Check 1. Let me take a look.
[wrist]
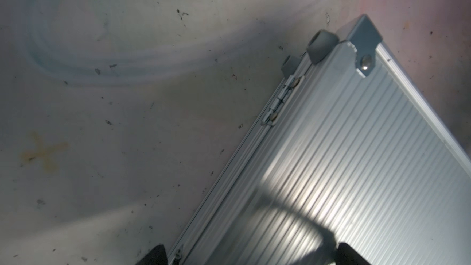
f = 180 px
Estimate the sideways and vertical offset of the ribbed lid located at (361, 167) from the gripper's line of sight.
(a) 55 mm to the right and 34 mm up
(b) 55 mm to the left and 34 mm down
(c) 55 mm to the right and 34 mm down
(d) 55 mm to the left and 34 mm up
(a) 55 mm to the right and 34 mm up
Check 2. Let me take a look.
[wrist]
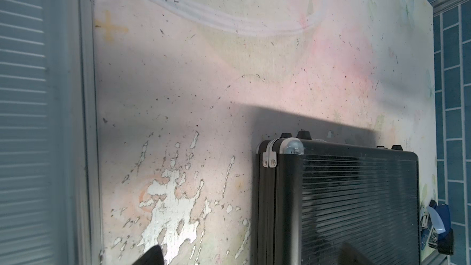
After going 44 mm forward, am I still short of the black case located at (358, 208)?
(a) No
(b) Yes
(b) Yes
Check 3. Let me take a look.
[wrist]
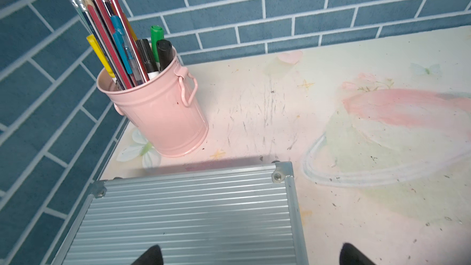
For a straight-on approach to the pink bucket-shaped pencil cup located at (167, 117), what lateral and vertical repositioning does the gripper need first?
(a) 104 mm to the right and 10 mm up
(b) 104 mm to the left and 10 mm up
(b) 104 mm to the left and 10 mm up
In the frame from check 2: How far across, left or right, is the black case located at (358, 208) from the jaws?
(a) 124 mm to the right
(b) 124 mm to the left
(a) 124 mm to the right
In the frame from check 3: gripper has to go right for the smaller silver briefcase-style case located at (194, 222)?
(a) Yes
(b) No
(b) No
